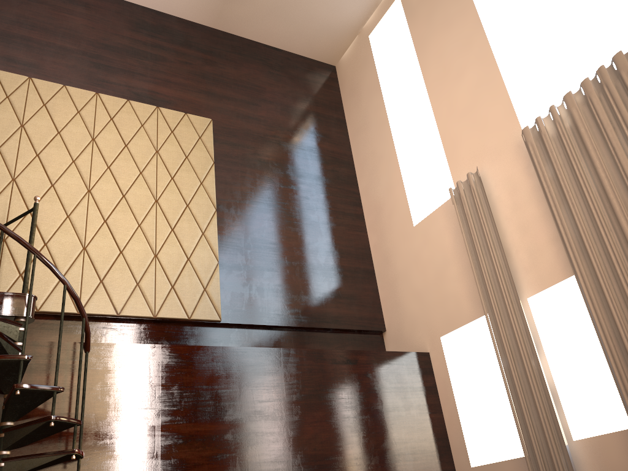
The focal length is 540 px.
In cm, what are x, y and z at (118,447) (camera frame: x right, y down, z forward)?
(-128, 139, 356)

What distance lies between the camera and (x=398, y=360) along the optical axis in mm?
4977

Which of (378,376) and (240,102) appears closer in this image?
(378,376)

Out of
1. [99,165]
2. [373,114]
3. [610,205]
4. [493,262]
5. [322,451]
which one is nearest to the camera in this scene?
[610,205]

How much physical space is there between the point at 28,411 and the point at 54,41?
12.8 feet

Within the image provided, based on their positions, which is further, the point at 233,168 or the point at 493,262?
the point at 233,168

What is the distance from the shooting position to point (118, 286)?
464 cm

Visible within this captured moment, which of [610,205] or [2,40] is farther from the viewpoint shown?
[2,40]

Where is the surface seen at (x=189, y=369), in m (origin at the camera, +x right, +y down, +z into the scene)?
(-0.92, 0.99, 4.02)

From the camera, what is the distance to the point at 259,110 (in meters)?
6.49

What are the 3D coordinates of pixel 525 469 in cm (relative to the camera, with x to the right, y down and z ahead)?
(160, 176, 409)

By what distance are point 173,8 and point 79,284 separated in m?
3.69

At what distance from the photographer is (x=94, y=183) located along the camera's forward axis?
4.99m

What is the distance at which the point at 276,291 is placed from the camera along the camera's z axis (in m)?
5.41

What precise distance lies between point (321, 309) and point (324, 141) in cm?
227

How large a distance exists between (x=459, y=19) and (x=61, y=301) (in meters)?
4.51

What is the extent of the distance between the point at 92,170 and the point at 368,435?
3.42 meters

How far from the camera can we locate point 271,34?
22.9ft

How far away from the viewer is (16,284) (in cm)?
426

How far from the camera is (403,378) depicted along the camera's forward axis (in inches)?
193

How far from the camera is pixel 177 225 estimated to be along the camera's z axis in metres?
5.19

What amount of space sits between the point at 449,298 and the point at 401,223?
111 centimetres

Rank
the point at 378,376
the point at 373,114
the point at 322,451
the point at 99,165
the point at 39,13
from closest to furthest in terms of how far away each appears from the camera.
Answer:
the point at 322,451 → the point at 378,376 → the point at 99,165 → the point at 39,13 → the point at 373,114
